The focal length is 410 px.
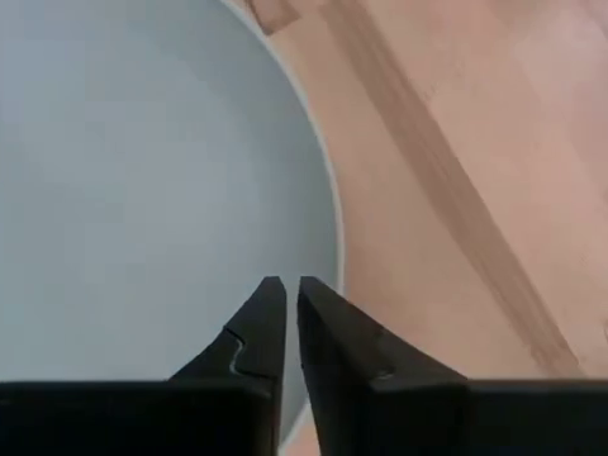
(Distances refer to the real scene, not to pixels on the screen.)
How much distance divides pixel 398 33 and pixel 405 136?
0.144 feet

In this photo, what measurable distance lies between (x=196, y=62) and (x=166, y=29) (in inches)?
0.77

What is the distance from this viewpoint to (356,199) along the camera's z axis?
6.85 inches

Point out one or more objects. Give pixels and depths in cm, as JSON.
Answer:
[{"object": "pale blue plate", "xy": [52, 190], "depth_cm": 16.7}]

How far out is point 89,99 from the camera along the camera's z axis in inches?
6.64

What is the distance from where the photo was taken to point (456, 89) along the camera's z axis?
0.178 m

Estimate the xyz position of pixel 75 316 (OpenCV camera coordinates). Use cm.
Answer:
(-9.6, 3.7, 16.5)

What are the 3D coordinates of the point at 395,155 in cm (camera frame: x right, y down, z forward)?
(3.8, -3.0, 17.6)

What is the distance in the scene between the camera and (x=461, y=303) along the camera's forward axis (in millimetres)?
175

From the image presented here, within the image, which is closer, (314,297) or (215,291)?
(314,297)

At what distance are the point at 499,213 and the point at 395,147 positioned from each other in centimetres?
5.0

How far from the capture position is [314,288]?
98mm

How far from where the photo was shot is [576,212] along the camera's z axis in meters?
0.179

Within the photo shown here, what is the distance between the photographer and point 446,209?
17.6 centimetres

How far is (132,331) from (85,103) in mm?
99

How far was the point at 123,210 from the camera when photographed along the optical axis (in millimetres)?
168
